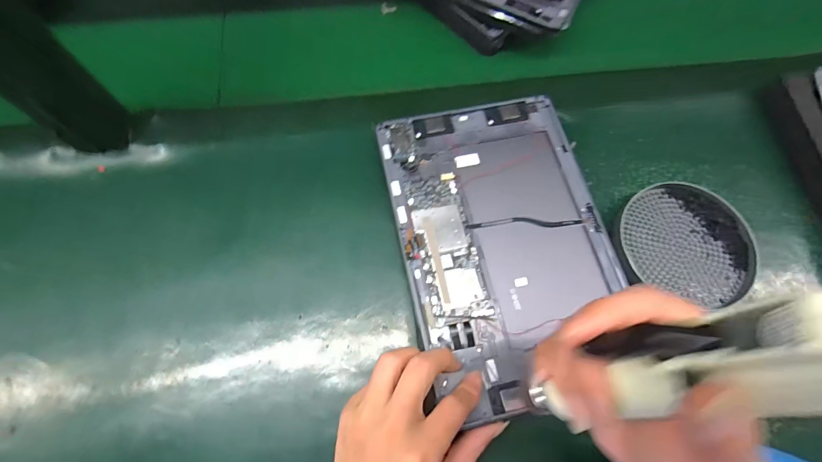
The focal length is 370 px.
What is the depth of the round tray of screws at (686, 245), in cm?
33.0
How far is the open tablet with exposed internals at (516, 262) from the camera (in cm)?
30.9
